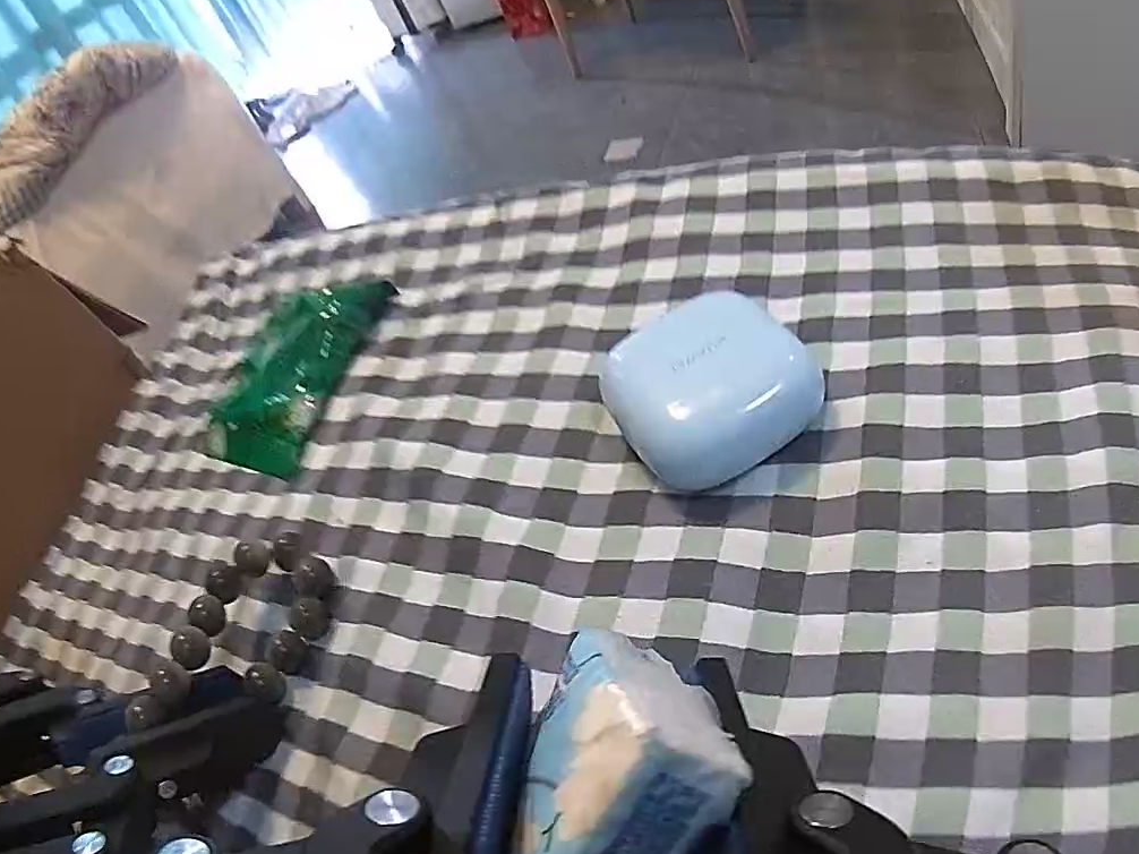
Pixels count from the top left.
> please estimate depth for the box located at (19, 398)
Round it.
Its depth is about 9 inches.
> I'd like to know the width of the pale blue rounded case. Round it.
I'd estimate 2 inches.
